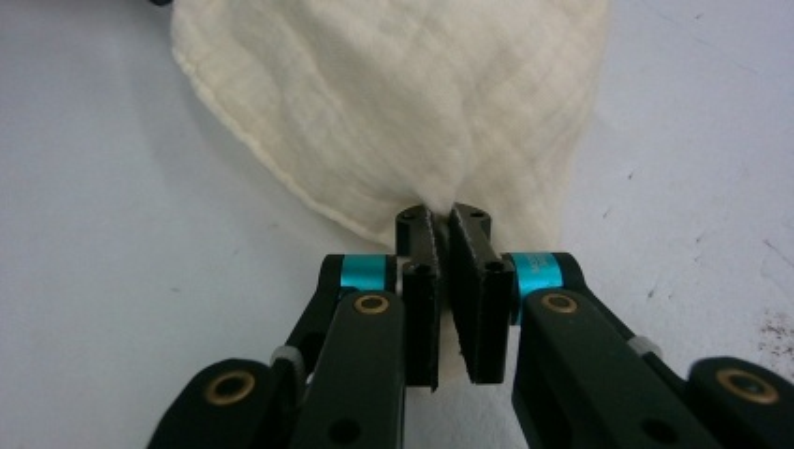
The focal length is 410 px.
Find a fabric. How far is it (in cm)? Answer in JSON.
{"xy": [403, 103], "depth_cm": 12.4}
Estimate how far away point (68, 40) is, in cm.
18.4
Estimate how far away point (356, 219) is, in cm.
11.7
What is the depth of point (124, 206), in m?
0.14
